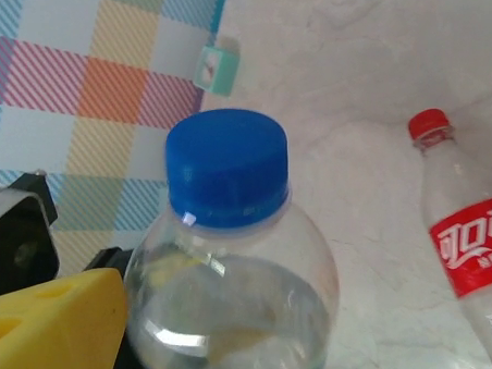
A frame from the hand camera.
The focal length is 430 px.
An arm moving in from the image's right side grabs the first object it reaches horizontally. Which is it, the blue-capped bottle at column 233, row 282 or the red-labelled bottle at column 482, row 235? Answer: the red-labelled bottle
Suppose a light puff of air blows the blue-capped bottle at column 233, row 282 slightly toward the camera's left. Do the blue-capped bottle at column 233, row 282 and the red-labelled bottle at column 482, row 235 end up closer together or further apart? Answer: further apart
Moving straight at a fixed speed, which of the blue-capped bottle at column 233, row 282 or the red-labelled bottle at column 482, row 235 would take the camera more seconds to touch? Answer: the red-labelled bottle
